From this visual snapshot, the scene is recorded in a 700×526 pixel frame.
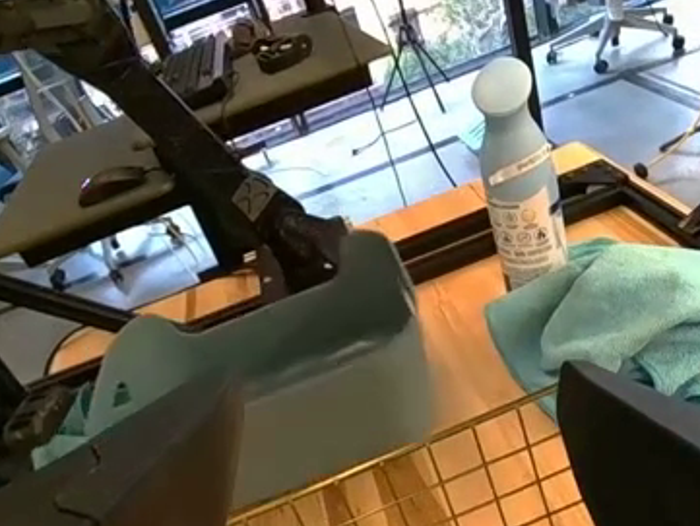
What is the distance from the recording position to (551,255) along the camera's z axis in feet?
1.745

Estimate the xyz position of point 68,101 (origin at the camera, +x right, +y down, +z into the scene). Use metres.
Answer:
(-1.356, -0.775, 3.032)

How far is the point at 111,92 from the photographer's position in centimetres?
52.9

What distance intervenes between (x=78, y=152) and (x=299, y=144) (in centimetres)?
238.6

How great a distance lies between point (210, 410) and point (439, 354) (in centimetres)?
53.9

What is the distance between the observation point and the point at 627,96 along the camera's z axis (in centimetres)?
302.2

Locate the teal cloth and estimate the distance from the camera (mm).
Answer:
(656, 309), 461 mm

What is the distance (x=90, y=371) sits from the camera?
0.743 metres

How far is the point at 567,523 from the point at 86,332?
0.654m

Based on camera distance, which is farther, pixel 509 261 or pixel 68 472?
pixel 509 261

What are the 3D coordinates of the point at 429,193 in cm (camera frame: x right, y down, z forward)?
(35.0, -30.4, 276.6)

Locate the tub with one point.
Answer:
(280, 367)

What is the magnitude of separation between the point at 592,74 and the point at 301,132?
1631mm

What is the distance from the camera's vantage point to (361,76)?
3.489 ft

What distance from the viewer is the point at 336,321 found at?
0.617 metres

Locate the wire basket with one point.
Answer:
[495, 511]

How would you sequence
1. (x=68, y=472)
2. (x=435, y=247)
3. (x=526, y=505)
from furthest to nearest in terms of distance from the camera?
(x=435, y=247) → (x=526, y=505) → (x=68, y=472)

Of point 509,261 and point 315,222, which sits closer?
point 509,261

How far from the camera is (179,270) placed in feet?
9.553

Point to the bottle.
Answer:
(516, 175)

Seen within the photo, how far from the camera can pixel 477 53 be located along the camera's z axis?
3644mm
